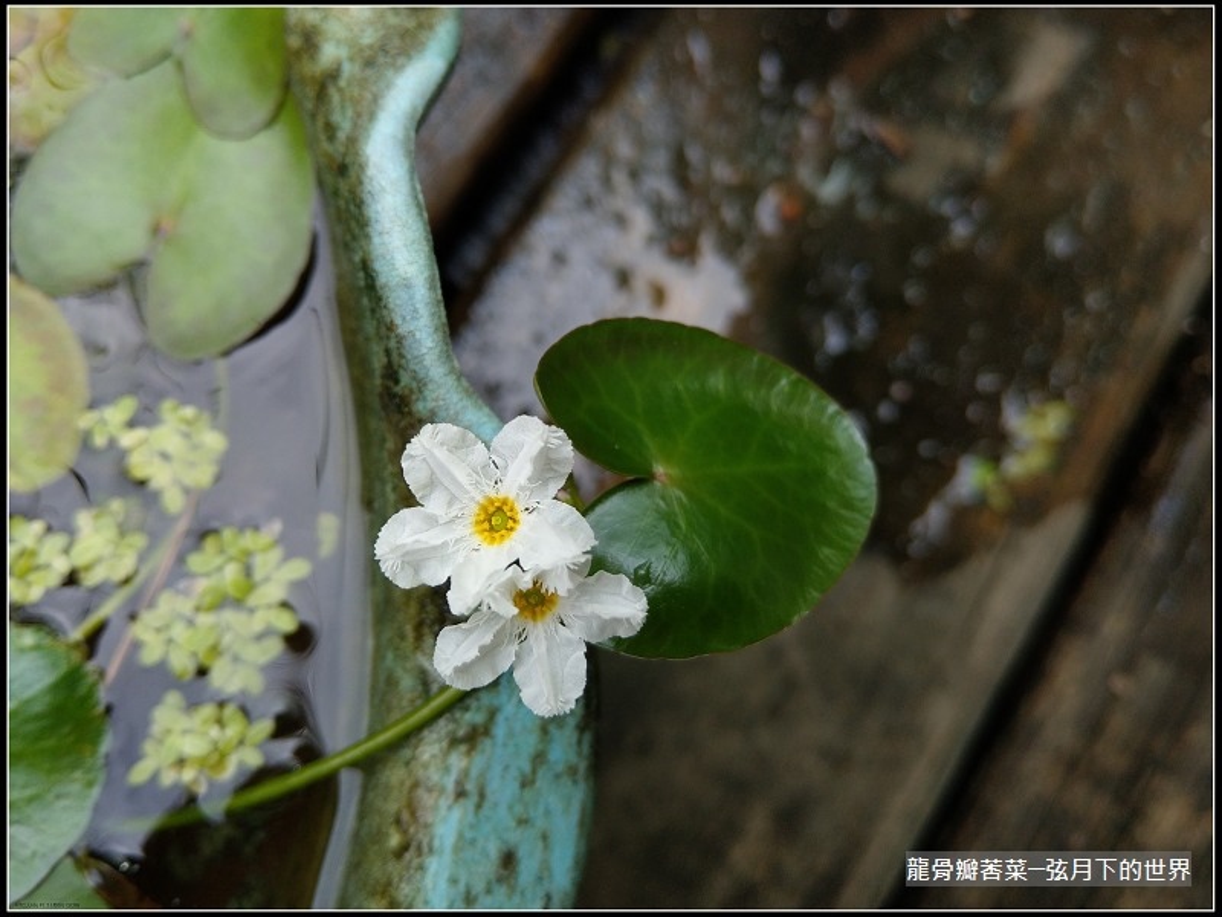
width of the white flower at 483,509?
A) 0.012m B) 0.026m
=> A
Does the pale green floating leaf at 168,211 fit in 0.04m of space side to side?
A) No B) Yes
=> B
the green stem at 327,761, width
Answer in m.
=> 0.001m
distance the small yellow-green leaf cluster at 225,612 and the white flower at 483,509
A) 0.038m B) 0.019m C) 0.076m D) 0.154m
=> A
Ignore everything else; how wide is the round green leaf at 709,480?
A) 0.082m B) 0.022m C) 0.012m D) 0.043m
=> B
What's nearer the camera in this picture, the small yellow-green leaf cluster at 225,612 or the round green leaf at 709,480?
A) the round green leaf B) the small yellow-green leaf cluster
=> A
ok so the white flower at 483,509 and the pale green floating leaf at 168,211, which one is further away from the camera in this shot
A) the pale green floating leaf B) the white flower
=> A
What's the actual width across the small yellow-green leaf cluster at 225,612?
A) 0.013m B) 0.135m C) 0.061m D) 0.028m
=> A
